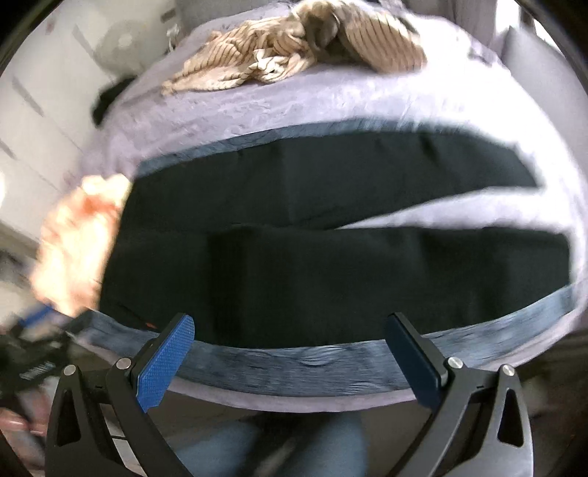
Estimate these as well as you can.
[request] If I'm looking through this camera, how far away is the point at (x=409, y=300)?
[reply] About 19 cm from the camera.
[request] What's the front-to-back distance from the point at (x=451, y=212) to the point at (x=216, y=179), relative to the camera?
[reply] Around 9 cm, I think.
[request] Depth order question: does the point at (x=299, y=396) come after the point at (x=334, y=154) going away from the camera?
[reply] No
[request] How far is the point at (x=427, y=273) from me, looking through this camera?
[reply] It's roughly 20 cm from the lens.
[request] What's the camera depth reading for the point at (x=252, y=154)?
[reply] Close to 31 cm.
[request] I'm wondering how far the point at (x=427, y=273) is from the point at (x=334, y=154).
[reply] 20 cm
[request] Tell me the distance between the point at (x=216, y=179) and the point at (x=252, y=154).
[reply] They're about 6 cm apart.
